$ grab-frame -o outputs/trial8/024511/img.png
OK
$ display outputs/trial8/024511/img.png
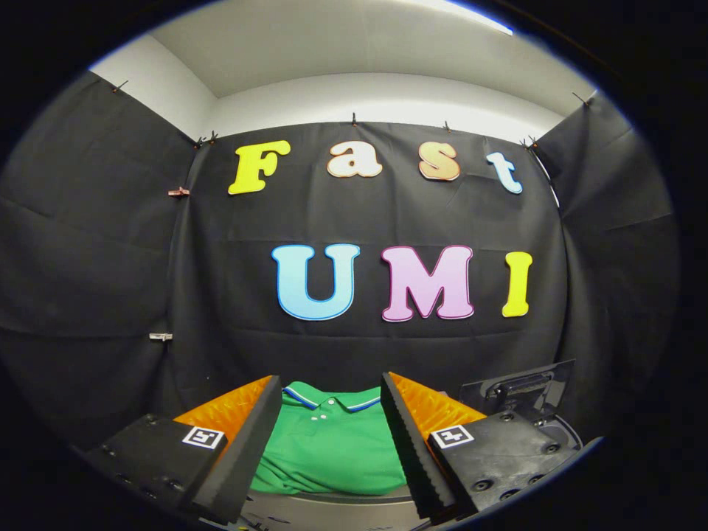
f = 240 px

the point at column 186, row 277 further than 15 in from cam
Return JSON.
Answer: {"value": true}
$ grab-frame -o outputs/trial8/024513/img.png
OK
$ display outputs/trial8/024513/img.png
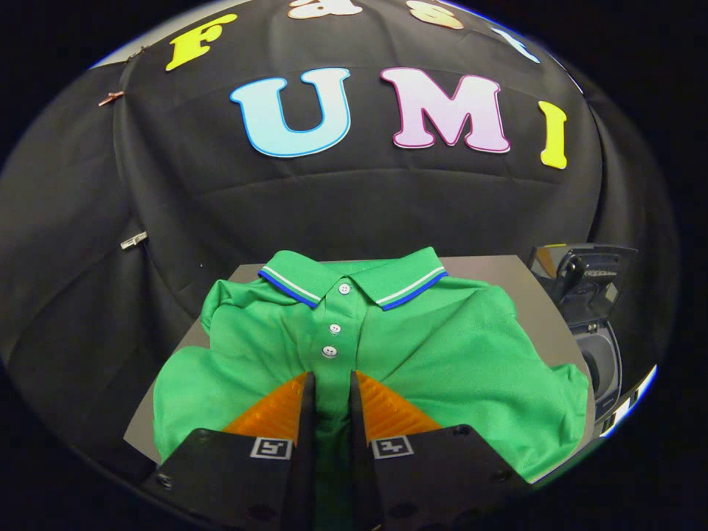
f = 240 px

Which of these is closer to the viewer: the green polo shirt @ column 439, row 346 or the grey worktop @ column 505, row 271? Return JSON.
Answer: {"value": "green polo shirt"}
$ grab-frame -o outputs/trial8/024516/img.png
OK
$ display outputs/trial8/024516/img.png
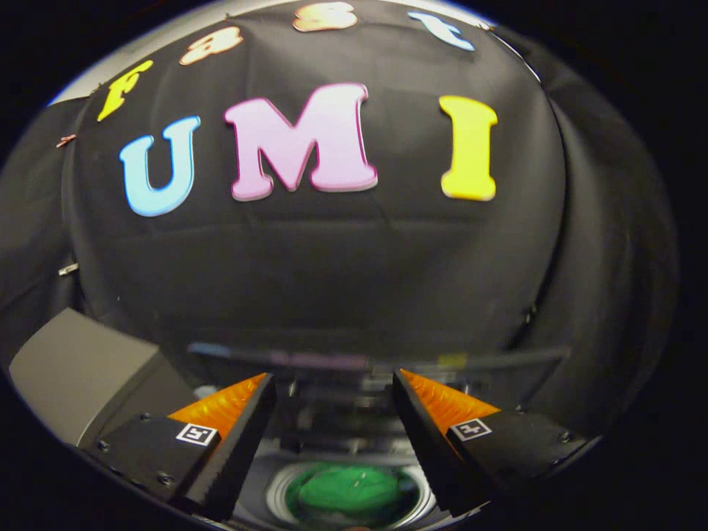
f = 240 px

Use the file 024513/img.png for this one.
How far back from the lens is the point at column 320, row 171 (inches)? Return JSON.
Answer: {"value_in": 24}
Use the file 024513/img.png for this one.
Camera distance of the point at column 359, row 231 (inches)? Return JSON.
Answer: {"value_in": 29}
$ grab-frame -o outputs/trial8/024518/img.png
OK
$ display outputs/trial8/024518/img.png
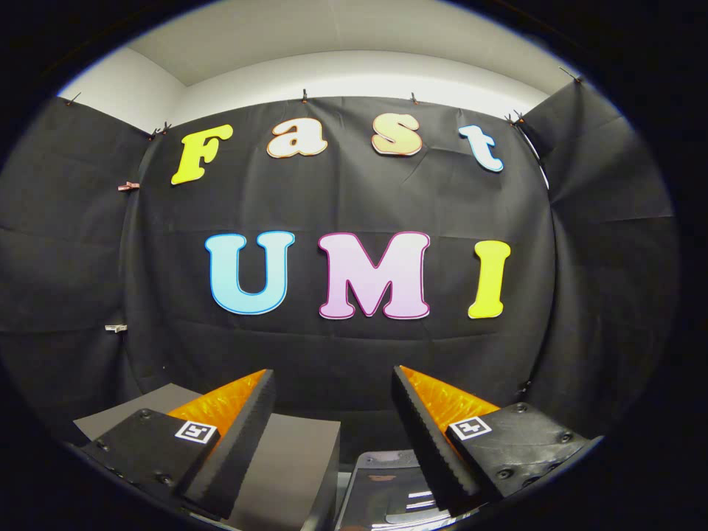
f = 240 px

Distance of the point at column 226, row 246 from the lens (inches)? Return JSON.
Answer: {"value_in": 27}
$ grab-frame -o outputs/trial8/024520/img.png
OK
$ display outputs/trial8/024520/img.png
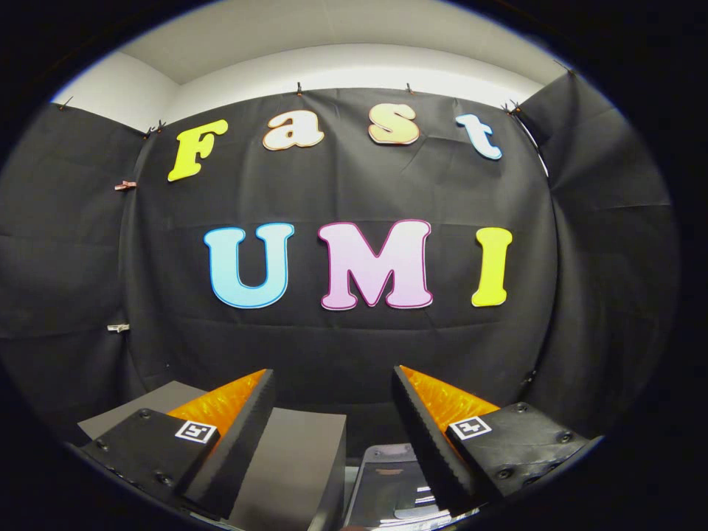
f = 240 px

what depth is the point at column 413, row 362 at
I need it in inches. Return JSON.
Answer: {"value_in": 27}
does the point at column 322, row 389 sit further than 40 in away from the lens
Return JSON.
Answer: {"value": false}
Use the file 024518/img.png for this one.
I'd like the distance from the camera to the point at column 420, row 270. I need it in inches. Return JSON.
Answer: {"value_in": 27}
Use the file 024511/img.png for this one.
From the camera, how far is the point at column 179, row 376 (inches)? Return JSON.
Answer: {"value_in": 28}
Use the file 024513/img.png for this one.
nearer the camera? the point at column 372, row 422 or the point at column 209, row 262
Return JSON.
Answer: {"value": "point at column 372, row 422"}
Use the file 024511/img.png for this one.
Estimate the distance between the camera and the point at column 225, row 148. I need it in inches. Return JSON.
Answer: {"value_in": 38}
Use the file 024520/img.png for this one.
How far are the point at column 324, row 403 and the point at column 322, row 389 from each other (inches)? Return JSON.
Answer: {"value_in": 3}
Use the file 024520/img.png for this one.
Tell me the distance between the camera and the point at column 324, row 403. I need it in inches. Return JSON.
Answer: {"value_in": 27}
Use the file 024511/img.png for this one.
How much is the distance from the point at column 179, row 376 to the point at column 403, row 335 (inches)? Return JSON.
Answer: {"value_in": 39}
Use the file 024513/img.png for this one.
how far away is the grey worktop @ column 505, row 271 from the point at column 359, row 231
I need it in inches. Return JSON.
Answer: {"value_in": 21}
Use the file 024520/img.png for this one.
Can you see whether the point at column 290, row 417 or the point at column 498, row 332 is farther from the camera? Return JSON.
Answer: {"value": "point at column 498, row 332"}
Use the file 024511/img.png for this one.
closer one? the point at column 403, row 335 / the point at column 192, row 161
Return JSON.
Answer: {"value": "point at column 403, row 335"}
